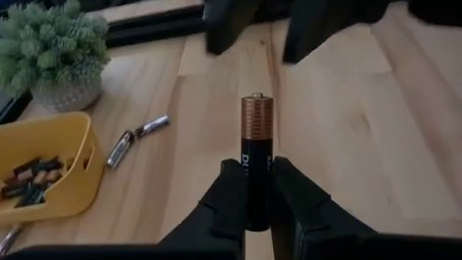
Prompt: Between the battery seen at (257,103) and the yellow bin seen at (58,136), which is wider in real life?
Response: The yellow bin.

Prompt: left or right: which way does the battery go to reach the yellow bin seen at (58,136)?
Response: Left.

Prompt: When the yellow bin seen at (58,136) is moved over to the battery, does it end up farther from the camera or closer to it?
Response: Closer.

